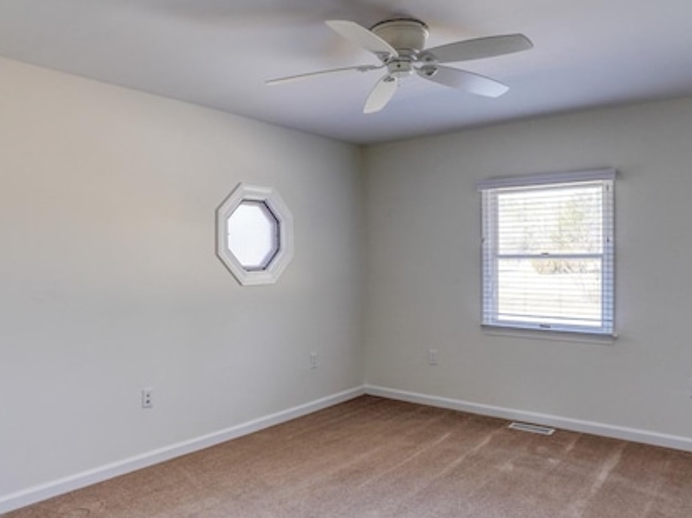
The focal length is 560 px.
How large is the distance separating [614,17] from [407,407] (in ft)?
11.0

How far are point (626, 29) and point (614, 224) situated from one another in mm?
1709

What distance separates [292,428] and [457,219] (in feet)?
7.08

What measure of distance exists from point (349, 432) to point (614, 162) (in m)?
2.70

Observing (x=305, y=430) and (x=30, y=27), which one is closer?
(x=30, y=27)

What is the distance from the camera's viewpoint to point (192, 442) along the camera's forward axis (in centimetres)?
372

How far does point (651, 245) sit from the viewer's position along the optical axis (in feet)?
12.6

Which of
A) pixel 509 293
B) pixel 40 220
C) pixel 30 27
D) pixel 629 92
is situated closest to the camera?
pixel 30 27

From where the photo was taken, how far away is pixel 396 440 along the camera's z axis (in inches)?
155

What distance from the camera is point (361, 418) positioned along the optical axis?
447 cm

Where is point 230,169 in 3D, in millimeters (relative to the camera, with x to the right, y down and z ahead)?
(-829, -646, 4031)

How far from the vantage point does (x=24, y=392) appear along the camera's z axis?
2.92 m

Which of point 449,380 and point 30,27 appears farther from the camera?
point 449,380

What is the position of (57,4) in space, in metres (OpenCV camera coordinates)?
(-1.18, -1.04, 2.28)

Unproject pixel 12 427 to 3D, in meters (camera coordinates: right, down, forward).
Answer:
(-1.73, 0.88, 2.87)

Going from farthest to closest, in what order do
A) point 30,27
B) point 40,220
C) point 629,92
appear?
point 629,92, point 40,220, point 30,27

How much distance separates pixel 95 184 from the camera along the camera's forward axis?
324 centimetres

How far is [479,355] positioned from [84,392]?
2.96 m

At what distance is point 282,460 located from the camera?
3.55 meters

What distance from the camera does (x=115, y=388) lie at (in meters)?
3.33

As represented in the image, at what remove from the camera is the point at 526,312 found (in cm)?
439

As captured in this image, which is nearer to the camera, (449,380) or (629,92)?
(629,92)

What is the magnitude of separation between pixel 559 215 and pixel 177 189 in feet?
9.06
